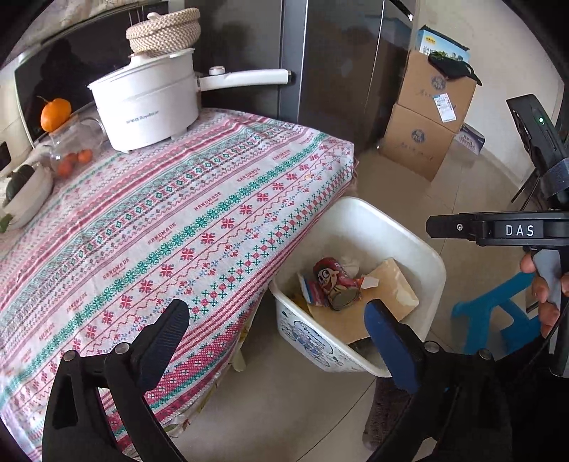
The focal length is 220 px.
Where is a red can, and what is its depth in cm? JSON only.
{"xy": [340, 289], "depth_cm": 34.7}
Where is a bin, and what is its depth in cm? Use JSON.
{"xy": [352, 228], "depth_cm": 37.8}
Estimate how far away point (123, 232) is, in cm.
22.1
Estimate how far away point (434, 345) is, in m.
0.061
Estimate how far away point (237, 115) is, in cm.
43.3
